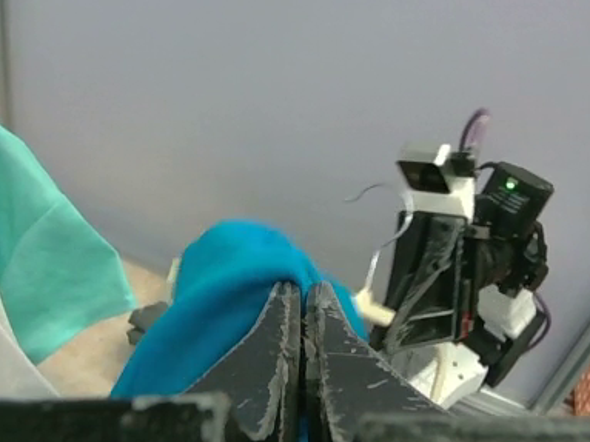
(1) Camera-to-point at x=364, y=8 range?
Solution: About 77.0 cm.
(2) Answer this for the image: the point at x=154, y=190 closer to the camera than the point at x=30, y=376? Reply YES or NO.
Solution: NO.
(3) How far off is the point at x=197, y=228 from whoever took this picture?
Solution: About 102.4 cm.
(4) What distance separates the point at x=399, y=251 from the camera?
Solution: About 50.0 cm.
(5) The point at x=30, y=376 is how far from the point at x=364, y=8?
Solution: About 57.8 cm.
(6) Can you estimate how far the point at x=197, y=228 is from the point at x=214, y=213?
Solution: About 4.9 cm.
